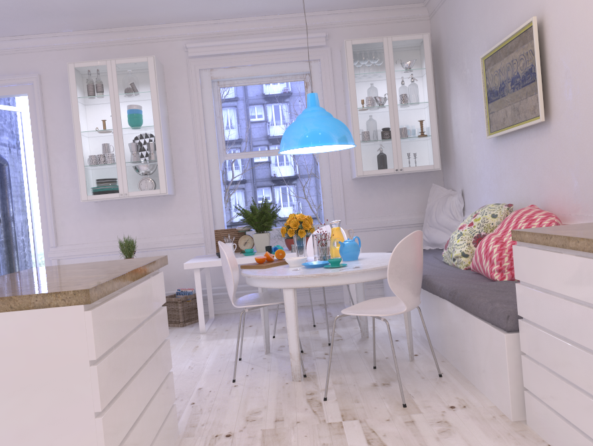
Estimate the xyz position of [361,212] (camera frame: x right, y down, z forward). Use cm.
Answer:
(66, -11, 604)

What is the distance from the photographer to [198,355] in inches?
171

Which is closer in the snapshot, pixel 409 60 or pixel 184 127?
pixel 409 60

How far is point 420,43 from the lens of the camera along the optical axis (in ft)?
18.4

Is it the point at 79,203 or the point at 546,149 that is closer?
the point at 546,149

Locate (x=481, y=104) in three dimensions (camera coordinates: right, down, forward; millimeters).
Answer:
(1489, -954, 4727)

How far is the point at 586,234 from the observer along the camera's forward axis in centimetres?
202

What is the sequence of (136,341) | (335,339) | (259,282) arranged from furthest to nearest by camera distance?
1. (335,339)
2. (259,282)
3. (136,341)

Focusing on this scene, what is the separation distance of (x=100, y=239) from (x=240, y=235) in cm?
146

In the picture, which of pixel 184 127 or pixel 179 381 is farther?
pixel 184 127

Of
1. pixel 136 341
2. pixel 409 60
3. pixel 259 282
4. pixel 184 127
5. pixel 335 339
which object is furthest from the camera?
pixel 184 127

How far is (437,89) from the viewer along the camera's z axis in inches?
235

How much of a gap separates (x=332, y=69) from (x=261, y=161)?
11.5 feet

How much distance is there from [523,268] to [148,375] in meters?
1.58

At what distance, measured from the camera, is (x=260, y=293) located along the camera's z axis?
4.04 metres

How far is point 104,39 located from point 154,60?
0.75 metres

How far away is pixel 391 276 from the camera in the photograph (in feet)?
9.61

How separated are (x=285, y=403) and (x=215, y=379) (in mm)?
707

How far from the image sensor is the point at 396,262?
2.94m

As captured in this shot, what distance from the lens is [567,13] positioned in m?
3.24

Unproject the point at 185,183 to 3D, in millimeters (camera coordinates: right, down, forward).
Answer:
(-1127, -405, 5995)

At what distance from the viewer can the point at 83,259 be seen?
5997mm

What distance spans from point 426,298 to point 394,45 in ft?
8.87
